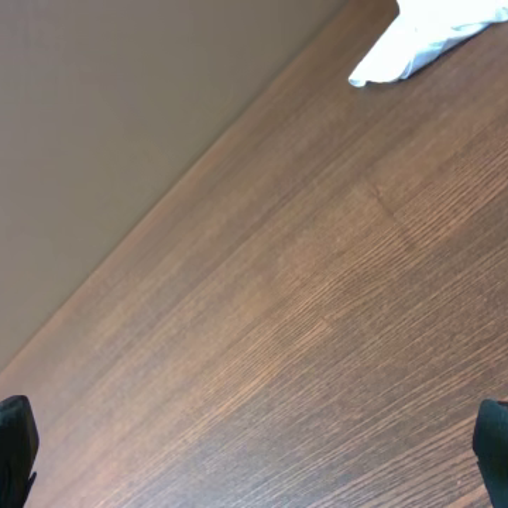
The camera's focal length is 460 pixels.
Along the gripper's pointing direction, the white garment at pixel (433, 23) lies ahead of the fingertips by 35 cm.
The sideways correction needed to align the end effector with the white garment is 14 cm to the right.
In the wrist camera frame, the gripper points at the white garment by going up.
